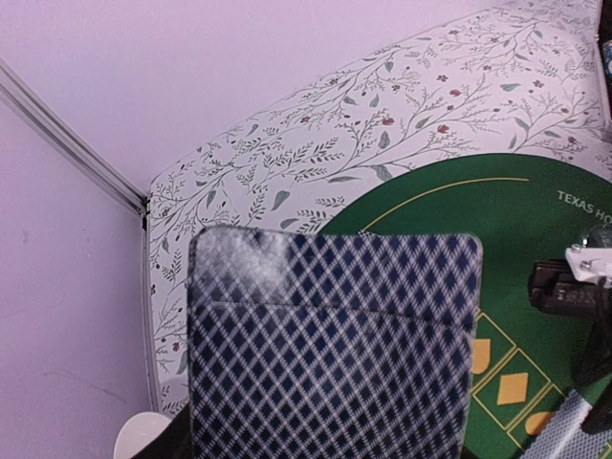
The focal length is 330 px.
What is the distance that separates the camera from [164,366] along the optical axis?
1.113ft

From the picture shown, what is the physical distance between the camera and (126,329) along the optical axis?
15.90 inches

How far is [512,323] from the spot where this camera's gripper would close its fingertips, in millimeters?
224

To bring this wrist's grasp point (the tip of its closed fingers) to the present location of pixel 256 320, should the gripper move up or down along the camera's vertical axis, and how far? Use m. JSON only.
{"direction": "up", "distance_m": 0.033}

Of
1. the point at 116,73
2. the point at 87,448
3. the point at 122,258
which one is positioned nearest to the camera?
the point at 87,448

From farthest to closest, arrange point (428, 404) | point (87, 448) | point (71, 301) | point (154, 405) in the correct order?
point (154, 405)
point (71, 301)
point (87, 448)
point (428, 404)

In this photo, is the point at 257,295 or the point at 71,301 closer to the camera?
the point at 257,295

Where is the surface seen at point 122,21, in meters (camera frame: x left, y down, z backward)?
(0.247, -0.279, -0.339)

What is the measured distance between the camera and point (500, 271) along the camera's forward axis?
10.05 inches

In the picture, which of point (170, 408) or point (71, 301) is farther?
point (71, 301)

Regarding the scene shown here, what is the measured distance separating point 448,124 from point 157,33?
0.411 meters

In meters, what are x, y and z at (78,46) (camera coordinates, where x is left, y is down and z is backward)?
(0.316, -0.252, -0.336)

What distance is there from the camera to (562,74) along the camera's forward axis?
33.0 centimetres

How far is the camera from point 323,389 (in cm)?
5.8

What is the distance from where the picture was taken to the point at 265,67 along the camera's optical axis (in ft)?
1.545

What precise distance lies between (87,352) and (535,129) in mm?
606

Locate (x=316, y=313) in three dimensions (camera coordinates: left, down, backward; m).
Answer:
(-0.003, 0.017, -0.060)

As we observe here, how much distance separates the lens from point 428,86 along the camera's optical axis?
40.9 cm

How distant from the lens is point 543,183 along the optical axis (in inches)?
10.81

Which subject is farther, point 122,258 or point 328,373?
point 122,258

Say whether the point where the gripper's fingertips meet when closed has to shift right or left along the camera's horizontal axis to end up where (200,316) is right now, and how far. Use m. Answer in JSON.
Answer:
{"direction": "left", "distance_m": 0.021}

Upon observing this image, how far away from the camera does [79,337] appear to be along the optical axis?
32.1 centimetres

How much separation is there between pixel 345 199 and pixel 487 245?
0.162m

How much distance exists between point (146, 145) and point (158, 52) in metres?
0.168

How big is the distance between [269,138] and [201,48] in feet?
0.568

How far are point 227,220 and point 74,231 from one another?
0.768 feet

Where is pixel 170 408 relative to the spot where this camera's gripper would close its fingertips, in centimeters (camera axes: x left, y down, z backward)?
(15.0, 15.6, -21.4)
